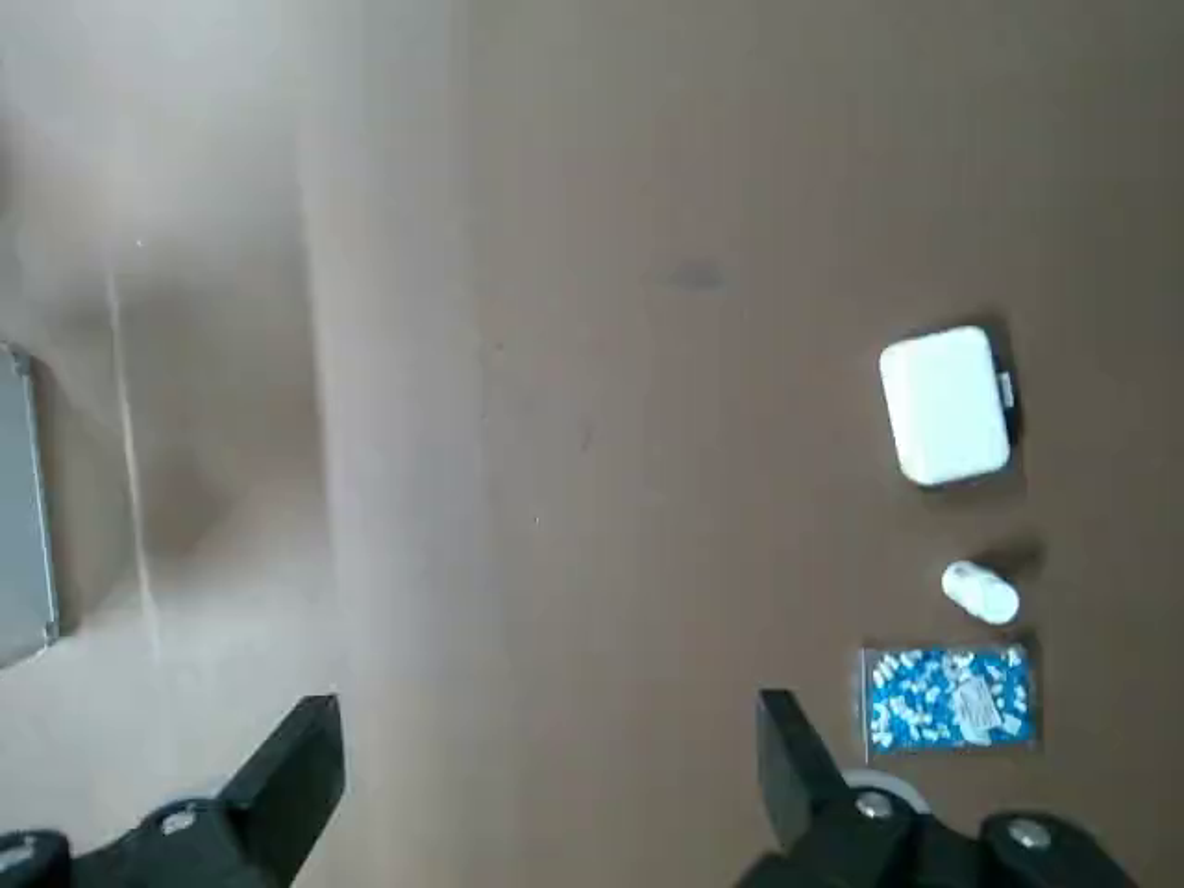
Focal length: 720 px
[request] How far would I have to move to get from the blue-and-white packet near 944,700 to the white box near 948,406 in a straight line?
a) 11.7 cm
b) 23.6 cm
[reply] b
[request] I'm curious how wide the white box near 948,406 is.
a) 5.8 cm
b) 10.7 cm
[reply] b
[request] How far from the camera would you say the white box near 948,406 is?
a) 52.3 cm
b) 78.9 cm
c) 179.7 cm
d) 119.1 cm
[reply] a
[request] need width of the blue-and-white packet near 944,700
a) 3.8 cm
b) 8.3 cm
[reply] b
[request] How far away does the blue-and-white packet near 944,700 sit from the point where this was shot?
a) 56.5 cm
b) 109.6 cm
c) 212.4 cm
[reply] a
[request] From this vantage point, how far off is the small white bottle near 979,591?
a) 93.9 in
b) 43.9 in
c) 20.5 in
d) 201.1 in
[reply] c
